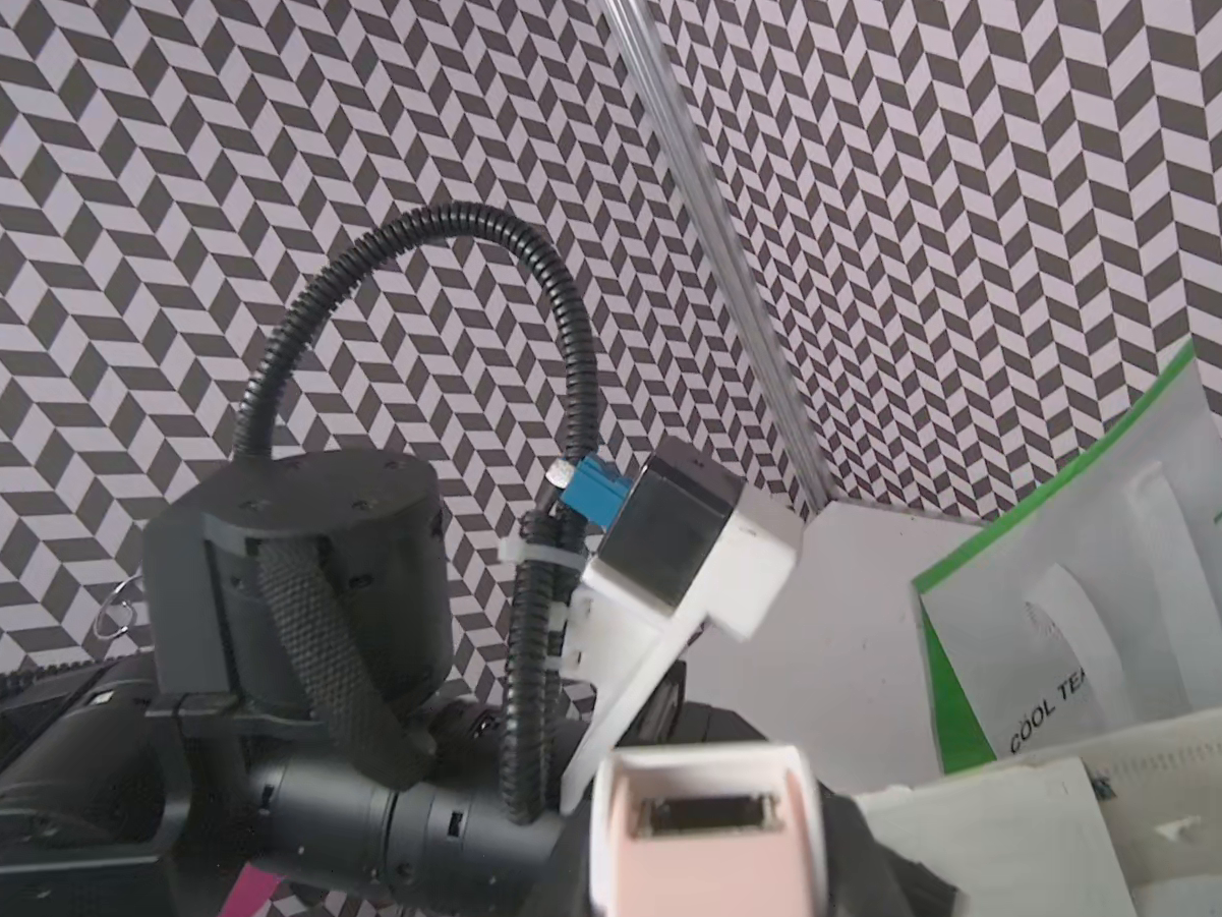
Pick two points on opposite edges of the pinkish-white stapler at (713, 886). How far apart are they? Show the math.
Real size ~ 2.7 cm
Edge pixels: (588, 886), (827, 886)
Apparent size = 827 - 588 = 239 px
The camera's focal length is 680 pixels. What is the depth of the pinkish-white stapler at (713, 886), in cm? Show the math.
Depth = focal length * real size / apparent size = 680 * 2.7 / 239 = 7.7 cm
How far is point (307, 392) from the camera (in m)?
0.560
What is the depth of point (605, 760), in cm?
8.4
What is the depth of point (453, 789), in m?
0.184
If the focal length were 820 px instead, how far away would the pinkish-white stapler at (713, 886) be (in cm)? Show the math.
Depth = focal length * real size / apparent size = 820 * 2.7 / 239 = 9.3 cm
